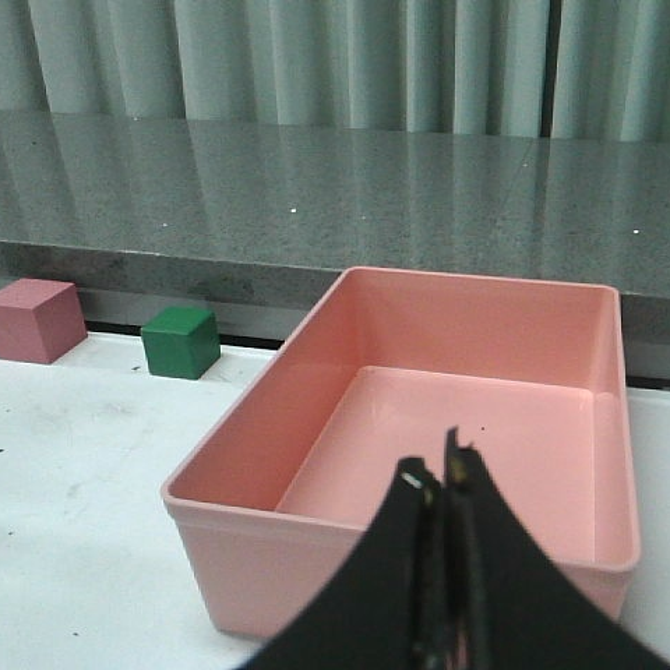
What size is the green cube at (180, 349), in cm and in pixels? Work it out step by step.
Real span ~ 6.7 cm
Opposite edges: (180, 307), (180, 377)
Span in the image = 377 - 307 = 70 px
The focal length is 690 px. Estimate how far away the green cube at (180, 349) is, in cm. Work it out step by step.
Depth = focal length * real span / span in the image = 690 * 6.7 / 70 = 66.0 cm
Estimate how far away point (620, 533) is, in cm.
35.6
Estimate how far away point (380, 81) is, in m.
1.20
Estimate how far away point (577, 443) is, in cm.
54.9
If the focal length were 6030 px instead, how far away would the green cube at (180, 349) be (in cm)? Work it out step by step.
Depth = focal length * real span / span in the image = 6030 * 6.7 / 70 = 577.2 cm
